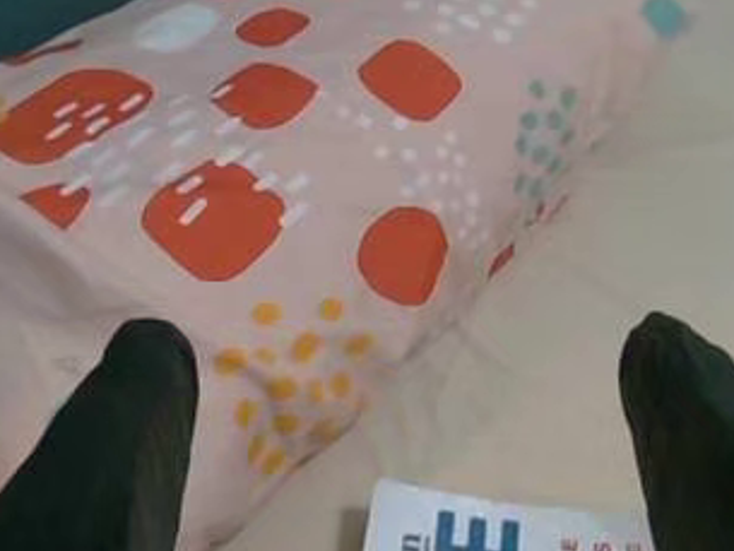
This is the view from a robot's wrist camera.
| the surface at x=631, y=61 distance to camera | 70.8 cm. |
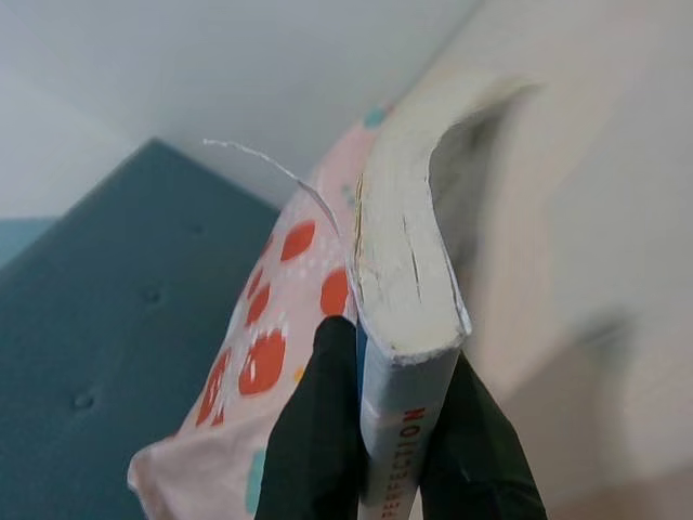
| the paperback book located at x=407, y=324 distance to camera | 6.0 cm. |
